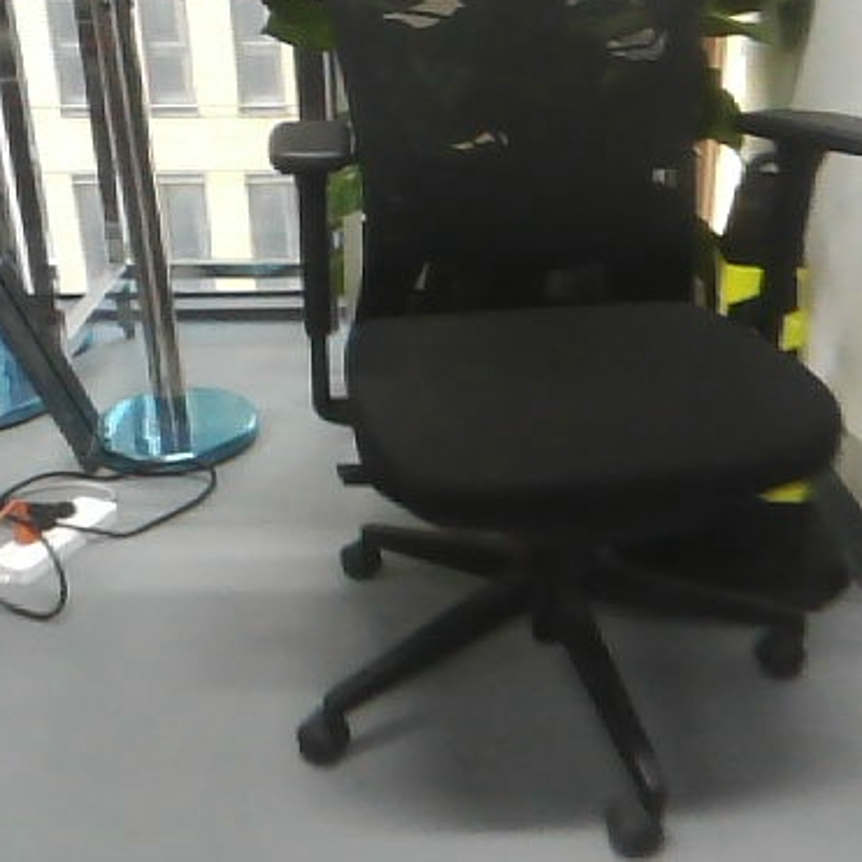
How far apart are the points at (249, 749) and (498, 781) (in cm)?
30.8
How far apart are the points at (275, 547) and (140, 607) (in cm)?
21.9
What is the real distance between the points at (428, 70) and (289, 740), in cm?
85.6
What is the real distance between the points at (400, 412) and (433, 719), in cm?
46.9
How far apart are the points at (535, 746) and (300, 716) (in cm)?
29.5
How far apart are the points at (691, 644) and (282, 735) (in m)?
0.563
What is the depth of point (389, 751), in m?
1.380
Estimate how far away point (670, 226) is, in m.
1.483
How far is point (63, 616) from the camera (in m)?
1.656
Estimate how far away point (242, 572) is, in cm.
174.0
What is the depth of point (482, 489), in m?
1.115
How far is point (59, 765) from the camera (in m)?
1.380
